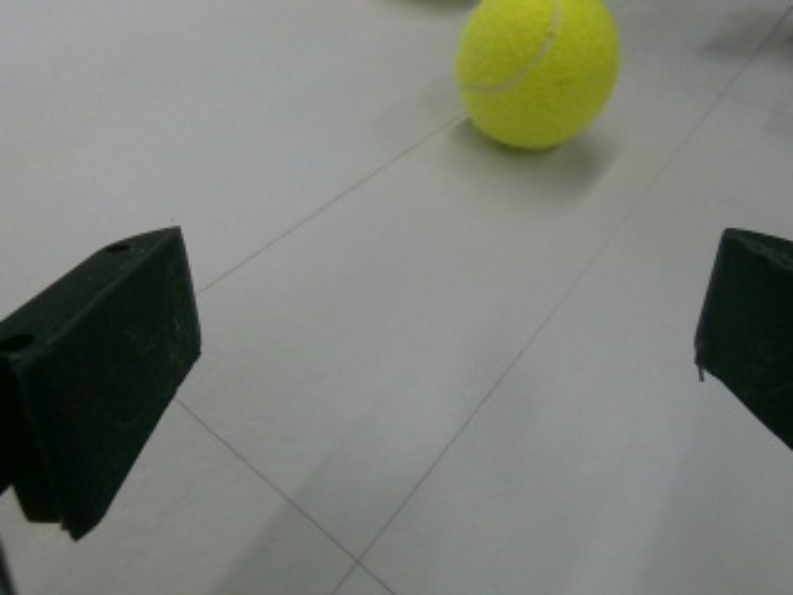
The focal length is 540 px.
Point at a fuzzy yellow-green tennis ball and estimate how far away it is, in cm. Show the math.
Location: (538, 43)
Opposite edges: (457, 74), (615, 74)
Size in the image = 615 - 457 = 158 px
Real size: about 6.1 cm
Distance = focal length * real size / size in the image = 540 * 6.1 / 158 = 20.8 cm
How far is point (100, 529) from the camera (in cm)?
11.8
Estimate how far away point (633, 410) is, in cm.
15.2
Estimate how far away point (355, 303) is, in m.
0.170
